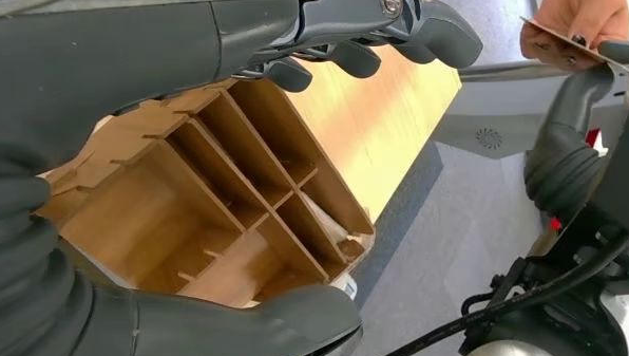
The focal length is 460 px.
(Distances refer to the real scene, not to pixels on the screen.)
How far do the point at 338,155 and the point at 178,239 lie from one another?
0.204 metres

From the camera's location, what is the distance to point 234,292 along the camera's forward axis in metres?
0.342

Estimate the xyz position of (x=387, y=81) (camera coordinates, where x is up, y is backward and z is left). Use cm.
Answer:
(11.1, -52.4, -8.6)

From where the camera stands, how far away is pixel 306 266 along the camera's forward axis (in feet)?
1.106

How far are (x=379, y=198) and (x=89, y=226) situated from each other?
319 millimetres

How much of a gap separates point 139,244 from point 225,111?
103mm

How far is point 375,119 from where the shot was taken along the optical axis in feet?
1.676

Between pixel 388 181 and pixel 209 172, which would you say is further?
pixel 388 181

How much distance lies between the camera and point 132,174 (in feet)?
0.939

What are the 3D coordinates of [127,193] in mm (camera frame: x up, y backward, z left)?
(-9, -287, 112)

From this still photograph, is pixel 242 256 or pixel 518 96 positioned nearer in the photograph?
pixel 242 256

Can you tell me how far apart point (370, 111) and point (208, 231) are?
0.860ft

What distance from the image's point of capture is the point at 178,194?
300 millimetres

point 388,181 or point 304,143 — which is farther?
point 388,181

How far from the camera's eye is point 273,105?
10.93 inches

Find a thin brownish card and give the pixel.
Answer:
(557, 38)

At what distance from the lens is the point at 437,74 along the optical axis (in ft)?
1.974

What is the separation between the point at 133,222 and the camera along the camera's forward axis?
292mm
